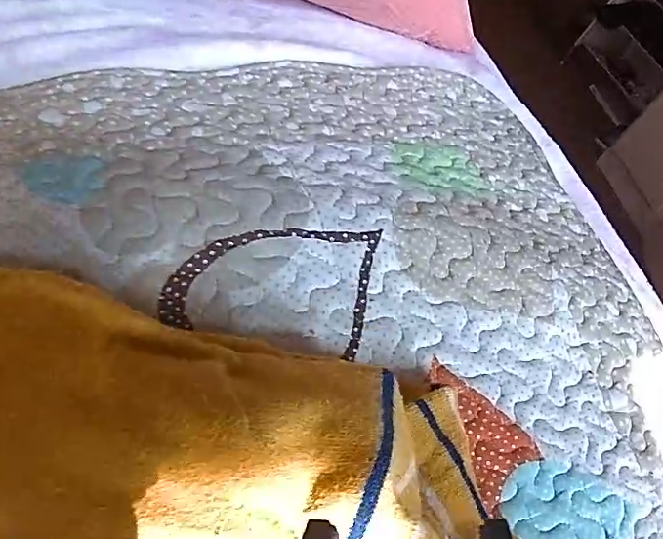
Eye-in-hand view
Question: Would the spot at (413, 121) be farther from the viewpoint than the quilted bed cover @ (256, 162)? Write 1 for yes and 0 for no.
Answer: 1

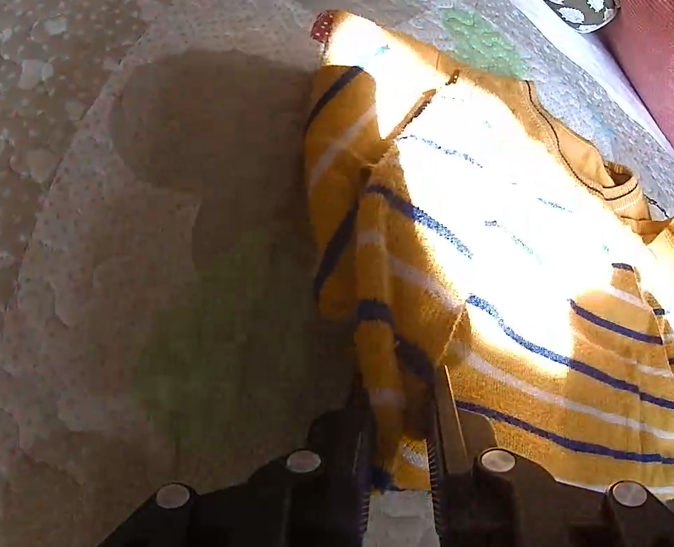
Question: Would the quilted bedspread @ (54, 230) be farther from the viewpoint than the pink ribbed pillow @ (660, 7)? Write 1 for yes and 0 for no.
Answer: 0

